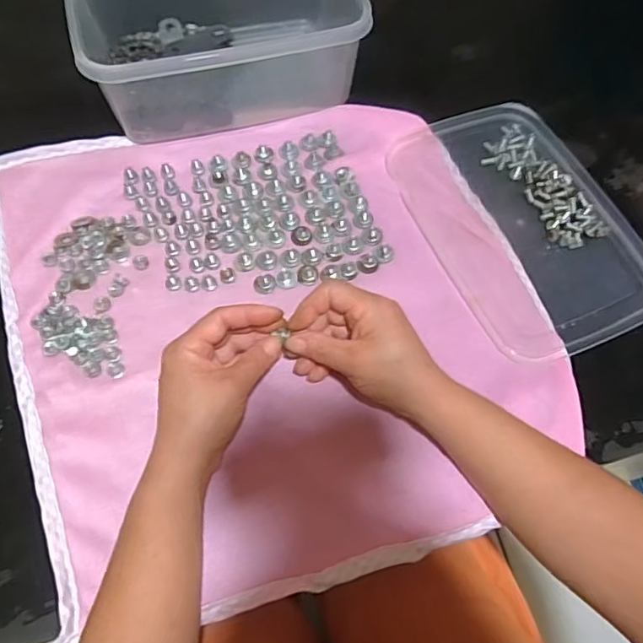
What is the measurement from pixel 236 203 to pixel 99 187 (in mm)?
121

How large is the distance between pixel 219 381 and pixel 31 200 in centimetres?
25.8

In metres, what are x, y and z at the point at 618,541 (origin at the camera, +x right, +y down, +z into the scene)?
(0.176, 0.131, 0.311)

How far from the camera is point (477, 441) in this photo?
1.129ft

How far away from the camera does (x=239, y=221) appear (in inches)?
17.96

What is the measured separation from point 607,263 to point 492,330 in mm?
125

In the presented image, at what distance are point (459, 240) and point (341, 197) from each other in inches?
4.29

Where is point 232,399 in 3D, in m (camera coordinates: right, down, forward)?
(-0.057, 0.051, 0.344)

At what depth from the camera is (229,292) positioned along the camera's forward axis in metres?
0.433

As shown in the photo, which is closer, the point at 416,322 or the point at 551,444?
the point at 551,444

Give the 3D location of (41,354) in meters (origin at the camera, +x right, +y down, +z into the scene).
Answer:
(-0.211, 0.026, 0.405)

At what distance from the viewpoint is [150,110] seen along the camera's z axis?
49.2cm

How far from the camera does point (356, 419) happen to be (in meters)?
0.382

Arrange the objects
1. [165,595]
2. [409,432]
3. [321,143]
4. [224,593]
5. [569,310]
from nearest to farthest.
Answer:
[165,595]
[224,593]
[409,432]
[569,310]
[321,143]

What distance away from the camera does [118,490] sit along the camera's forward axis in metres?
0.365

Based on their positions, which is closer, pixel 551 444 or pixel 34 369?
pixel 551 444

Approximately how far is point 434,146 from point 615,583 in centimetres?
37.3

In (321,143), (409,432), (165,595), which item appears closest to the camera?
(165,595)

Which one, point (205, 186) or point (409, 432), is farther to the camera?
point (205, 186)

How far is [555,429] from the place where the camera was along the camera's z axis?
0.383 meters

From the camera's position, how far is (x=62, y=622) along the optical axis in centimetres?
32.5

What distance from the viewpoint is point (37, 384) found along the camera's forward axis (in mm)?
395

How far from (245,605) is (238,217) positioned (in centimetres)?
29.6
